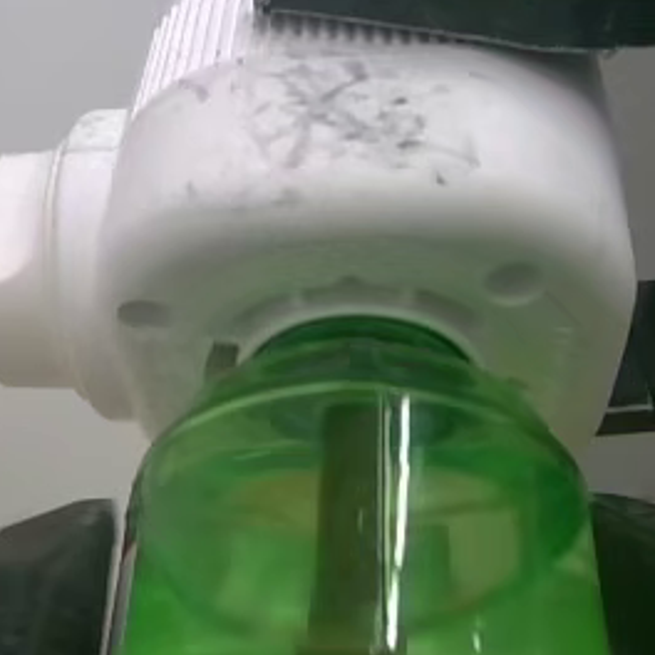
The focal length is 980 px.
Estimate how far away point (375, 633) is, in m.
0.073
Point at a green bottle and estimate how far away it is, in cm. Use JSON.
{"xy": [356, 626], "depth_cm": 7.3}
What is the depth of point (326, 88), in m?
0.082
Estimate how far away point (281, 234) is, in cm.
8.0
